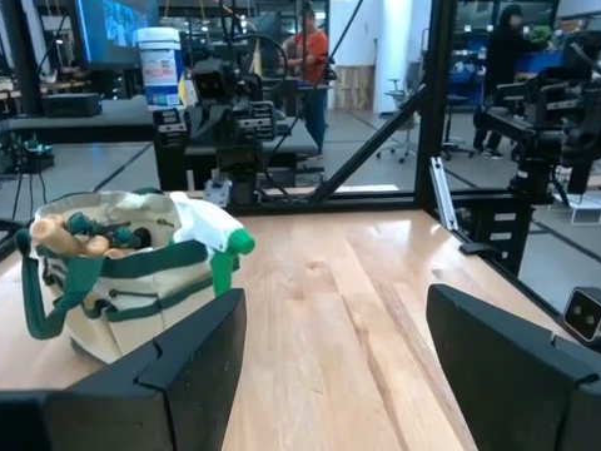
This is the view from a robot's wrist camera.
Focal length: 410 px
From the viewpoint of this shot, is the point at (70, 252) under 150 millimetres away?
No
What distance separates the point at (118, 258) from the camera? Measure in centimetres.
28.3 centimetres
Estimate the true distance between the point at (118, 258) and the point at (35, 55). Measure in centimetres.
100.6 centimetres
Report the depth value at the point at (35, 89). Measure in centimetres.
101.5 centimetres
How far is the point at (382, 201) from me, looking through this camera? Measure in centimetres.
80.5 centimetres
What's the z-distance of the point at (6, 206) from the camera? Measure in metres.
3.312 metres
